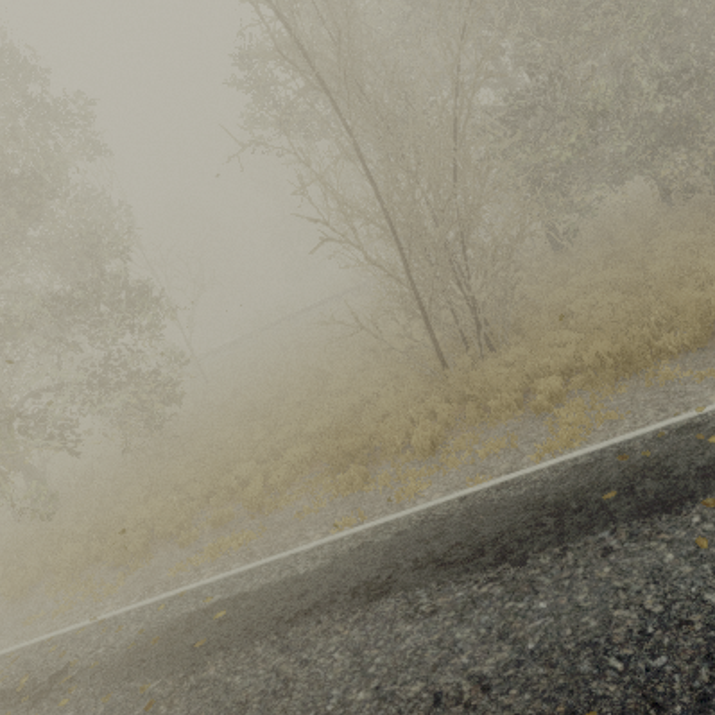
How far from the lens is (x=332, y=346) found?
23.5 m

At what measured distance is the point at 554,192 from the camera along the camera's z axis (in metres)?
17.7

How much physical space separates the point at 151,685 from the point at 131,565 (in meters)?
4.54

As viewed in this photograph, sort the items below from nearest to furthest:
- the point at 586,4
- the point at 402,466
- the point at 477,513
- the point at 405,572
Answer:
the point at 405,572 < the point at 477,513 < the point at 402,466 < the point at 586,4

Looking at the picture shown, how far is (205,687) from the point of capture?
21.1 ft

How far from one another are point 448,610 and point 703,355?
234 inches

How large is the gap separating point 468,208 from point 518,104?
398 cm

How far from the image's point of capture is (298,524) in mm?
9790

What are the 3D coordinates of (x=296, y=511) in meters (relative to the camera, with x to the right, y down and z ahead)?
(-1.03, 2.64, 10.04)

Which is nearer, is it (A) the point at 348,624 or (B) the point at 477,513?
(A) the point at 348,624

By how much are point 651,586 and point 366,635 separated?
279 cm

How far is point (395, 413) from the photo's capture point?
1220cm

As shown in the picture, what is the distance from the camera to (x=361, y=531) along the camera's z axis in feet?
27.0

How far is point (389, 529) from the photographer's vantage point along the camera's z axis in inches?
310

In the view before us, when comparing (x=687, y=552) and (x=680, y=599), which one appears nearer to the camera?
(x=680, y=599)

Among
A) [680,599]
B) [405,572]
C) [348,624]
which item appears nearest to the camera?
[680,599]

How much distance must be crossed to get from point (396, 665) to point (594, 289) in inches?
431

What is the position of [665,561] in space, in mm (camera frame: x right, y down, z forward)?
(2710, 1785, 4989)

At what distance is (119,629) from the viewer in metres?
8.73

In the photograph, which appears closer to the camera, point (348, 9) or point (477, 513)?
point (477, 513)

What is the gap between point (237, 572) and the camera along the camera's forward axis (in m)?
8.81

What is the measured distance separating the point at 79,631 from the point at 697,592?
349 inches
